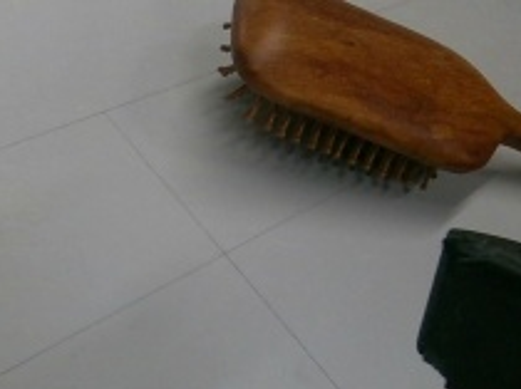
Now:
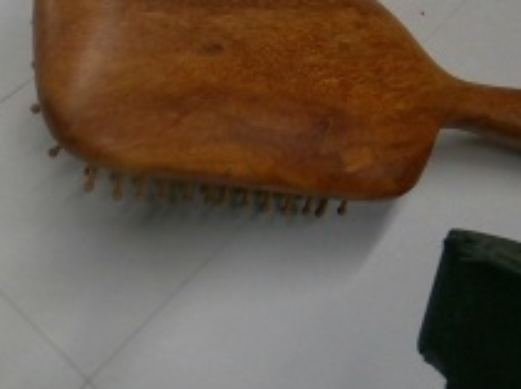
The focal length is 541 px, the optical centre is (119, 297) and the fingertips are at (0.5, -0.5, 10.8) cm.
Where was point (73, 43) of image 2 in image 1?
[261, 21]
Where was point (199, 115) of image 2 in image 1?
[336, 76]
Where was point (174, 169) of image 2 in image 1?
[315, 106]
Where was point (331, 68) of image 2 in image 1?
[426, 74]
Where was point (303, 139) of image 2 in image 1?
[404, 109]
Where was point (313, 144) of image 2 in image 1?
[410, 114]
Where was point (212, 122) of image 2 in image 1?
[343, 82]
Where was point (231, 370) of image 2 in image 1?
[330, 272]
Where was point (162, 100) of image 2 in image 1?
[313, 61]
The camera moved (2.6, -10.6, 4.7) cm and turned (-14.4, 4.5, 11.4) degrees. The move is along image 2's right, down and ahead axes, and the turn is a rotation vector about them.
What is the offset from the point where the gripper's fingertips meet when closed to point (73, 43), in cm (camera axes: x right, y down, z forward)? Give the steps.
Same point in image 1: (261, 21)
Lens distortion: small
With the camera's turn undone = (261, 21) rotated by (14.4, -4.5, -11.4) degrees = (157, -198)
Parallax in y = -198 − 43 = -241 px
Pixels from centre = -198 − 297 = -495 px
Depth = (focal length × move down − pixels from centre × move ahead) ÷ parallax = (541 × (-10.6) − (-495) × 4.7) ÷ (-241) = (-5734.6 − (-2326.5)) ÷ (-241) = -3408.1 ÷ (-241) = 14.1 cm
Right of the camera = (x − centre x) × depth ÷ focal length = (73 − 119) × 14.1 ÷ 541 = -1.2 cm
Down from the camera = (y − centre y) × depth ÷ focal length = (43 − 297) × 14.1 ÷ 541 = -6.6 cm
Offset = (right, down, depth) − fingertips = (-1.2, -6.6, 14.1) − (0.5, -0.5, 10.8) = (-1.7, -6.1, 3.3) cm
Between the fingers? no
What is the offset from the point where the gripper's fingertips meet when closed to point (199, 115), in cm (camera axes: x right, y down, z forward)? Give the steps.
Same point in image 1: (336, 76)
Lens distortion: small
With the camera's turn undone = (336, 76) rotated by (14.4, -4.5, -11.4) degrees = (250, -138)
Parallax in y = -138 − 115 = -253 px
Pixels from centre = -138 − 297 = -435 px
Depth = (focal length × move down − pixels from centre × move ahead) ÷ parallax = (541 × (-10.6) − (-435) × 4.7) ÷ (-253) = (-5734.6 − (-2044.5)) ÷ (-253) = -3690.1 ÷ (-253) = 14.6 cm
Right of the camera = (x − centre x) × depth ÷ focal length = (199 − 119) × 14.6 ÷ 541 = 2.2 cm
Down from the camera = (y − centre y) × depth ÷ focal length = (115 − 297) × 14.6 ÷ 541 = -4.9 cm
Offset = (right, down, depth) − fingertips = (2.2, -4.9, 14.6) − (0.5, -0.5, 10.8) = (1.7, -4.4, 3.8) cm
Between the fingers? no
